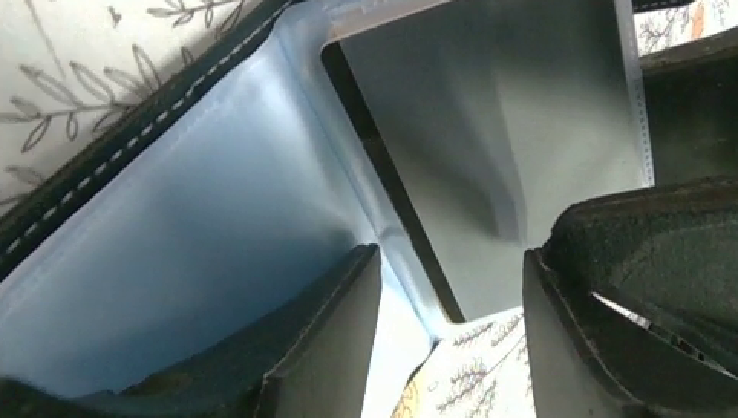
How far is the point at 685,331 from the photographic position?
10.9cm

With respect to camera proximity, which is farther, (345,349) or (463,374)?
(463,374)

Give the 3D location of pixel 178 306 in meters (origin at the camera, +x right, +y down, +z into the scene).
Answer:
(-0.032, 0.017, 0.120)

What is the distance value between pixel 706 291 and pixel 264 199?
3.20 inches

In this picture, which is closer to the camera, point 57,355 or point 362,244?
point 57,355

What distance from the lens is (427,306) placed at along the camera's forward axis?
0.169 m

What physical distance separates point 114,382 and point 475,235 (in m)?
0.076

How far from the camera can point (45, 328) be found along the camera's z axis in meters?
0.104

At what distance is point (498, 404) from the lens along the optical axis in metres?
0.219

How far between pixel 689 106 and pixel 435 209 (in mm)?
58

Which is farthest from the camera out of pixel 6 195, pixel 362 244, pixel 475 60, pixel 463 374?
pixel 463 374

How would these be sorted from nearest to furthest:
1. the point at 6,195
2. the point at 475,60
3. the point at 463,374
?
the point at 6,195, the point at 475,60, the point at 463,374

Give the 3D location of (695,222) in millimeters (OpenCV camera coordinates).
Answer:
(50, 2, 95)

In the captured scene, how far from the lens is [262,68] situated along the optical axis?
0.123 metres

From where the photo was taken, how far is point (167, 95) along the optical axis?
0.366 feet

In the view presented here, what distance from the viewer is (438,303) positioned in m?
0.164

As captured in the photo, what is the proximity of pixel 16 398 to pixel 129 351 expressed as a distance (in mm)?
82

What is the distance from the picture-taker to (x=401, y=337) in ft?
0.563

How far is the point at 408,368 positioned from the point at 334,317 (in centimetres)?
8.2

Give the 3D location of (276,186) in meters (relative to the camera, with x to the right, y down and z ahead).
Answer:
(-0.017, -0.005, 0.131)

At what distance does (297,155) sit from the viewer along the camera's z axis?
0.437ft

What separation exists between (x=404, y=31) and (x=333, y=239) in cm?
4.8
